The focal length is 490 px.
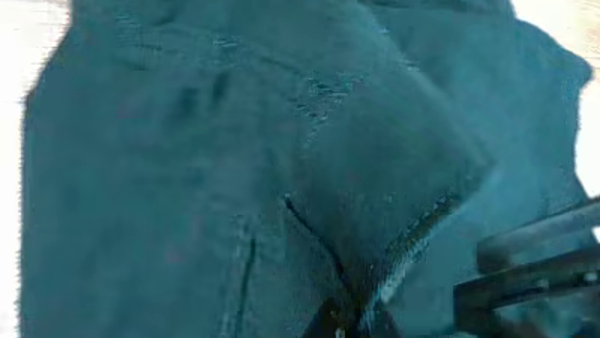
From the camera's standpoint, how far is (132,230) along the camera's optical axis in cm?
25.8

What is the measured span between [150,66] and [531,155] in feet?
0.871

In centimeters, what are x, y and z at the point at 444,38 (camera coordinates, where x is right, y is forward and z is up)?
(10.0, 32.3, 9.0)

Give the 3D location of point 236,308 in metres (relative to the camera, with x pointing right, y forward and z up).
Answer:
(-0.032, 0.258, -0.072)

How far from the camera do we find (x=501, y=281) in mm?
157

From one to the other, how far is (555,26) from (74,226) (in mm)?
372

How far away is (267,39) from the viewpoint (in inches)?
10.20

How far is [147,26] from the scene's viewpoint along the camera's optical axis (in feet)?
0.867

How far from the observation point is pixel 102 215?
0.835ft

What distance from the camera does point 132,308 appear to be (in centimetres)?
25.2

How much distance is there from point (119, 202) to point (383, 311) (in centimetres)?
20.1

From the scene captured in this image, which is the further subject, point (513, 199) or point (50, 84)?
point (513, 199)

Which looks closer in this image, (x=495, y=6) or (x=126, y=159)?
(x=126, y=159)

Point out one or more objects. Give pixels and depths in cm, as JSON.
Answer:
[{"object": "garment", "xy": [224, 134], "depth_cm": 26.8}]

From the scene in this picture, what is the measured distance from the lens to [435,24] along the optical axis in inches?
12.71

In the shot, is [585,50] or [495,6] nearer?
[495,6]

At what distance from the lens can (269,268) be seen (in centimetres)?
26.0

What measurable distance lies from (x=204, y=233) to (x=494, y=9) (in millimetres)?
253
